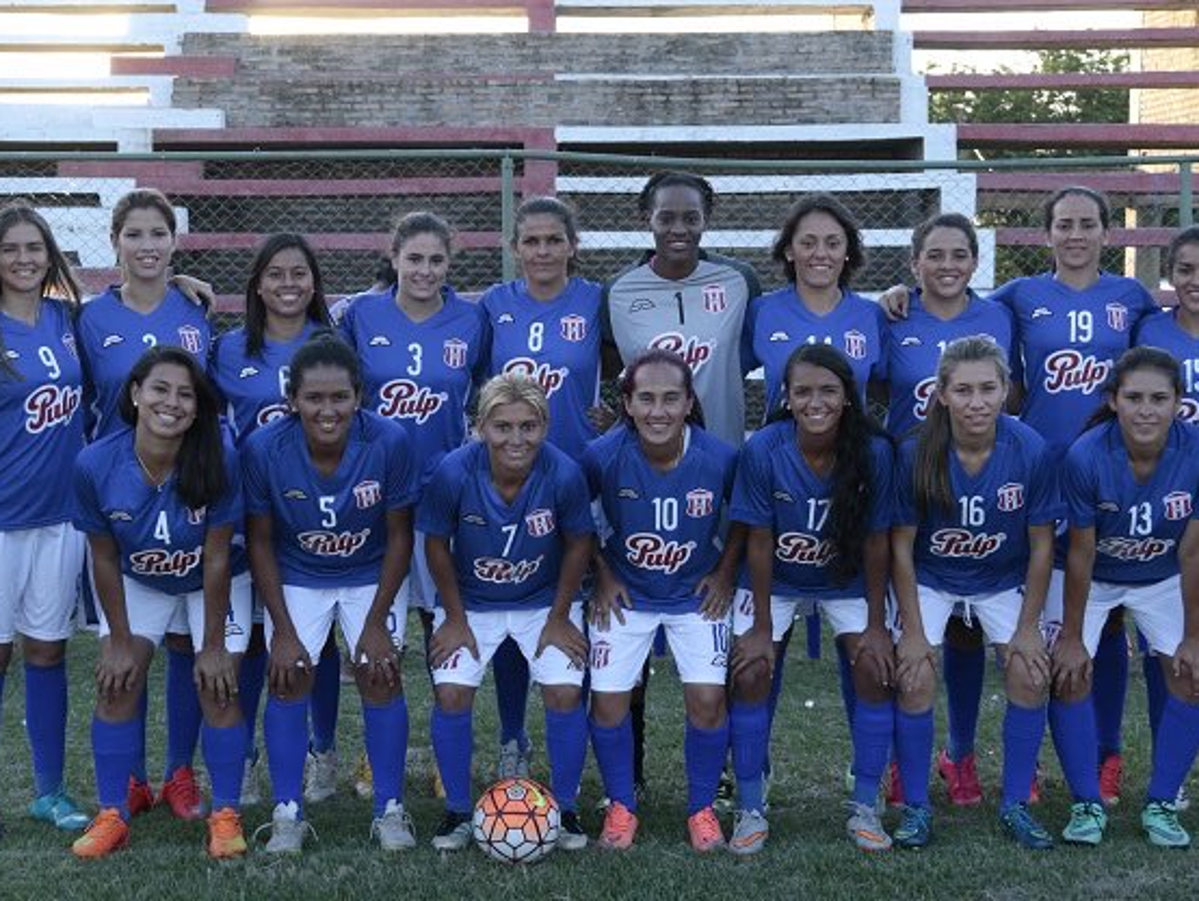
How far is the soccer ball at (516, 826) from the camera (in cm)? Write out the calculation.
Endpoints: (471, 820), (560, 820)
Actual size ≈ 24.3 cm
Size in pixels = 560 - 471 = 89 px
Focal length ≈ 1500 px
Depth = focal length * actual size / size in pixels = 1500 * 24.3 / 89 = 409.6 cm
